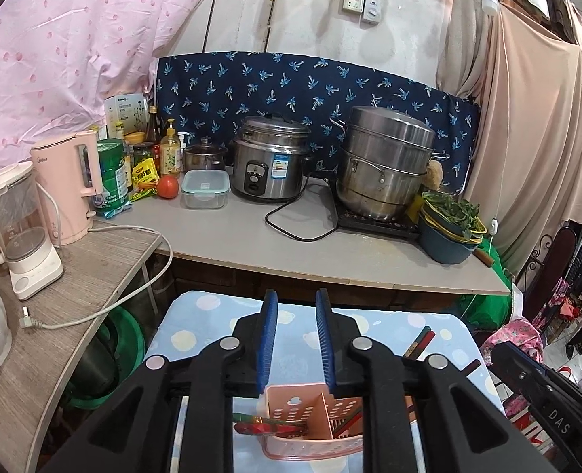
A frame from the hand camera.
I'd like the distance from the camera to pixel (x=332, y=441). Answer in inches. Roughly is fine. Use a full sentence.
The estimated depth of pixel (x=332, y=441) from the camera is 6 in.
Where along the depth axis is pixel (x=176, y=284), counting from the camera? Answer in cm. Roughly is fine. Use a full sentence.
Pixel (x=176, y=284) is at a depth of 73 cm.
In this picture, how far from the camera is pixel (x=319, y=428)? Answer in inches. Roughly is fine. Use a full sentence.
In camera coordinates, pixel (x=319, y=428) has a depth of 9 in.
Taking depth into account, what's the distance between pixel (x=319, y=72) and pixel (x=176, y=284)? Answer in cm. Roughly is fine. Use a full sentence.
distance from pixel (x=319, y=72) to pixel (x=176, y=284) is roughly 92 cm
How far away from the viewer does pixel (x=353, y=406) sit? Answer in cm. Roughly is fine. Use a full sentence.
In camera coordinates, pixel (x=353, y=406) has a depth of 26 cm.
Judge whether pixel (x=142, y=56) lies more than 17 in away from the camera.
Yep
